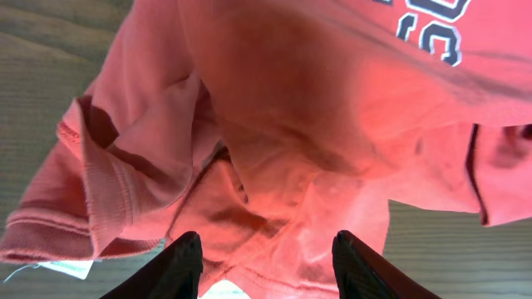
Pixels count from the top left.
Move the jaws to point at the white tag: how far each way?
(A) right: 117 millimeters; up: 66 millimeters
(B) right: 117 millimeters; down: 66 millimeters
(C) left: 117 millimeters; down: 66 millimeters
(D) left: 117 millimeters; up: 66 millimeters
C
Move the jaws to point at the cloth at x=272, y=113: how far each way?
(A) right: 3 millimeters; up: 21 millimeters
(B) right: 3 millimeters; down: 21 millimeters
A
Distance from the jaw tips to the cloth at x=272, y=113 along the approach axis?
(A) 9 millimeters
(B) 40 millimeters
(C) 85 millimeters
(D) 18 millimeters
C
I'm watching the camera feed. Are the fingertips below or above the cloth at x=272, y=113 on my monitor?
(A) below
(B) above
A
